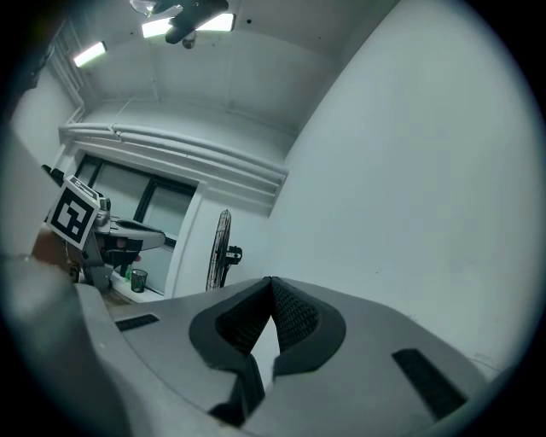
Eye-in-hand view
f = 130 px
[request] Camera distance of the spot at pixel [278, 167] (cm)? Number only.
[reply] 135
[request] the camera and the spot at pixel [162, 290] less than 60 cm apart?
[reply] no
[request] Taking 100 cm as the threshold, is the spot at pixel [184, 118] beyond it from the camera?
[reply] yes
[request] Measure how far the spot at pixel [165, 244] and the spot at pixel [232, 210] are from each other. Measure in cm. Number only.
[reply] 108
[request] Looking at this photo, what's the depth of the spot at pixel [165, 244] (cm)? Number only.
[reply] 148
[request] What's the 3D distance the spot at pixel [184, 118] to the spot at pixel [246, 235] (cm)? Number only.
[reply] 208
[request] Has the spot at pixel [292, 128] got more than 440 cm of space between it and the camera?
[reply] no
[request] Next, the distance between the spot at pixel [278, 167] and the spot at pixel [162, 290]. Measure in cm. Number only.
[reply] 223
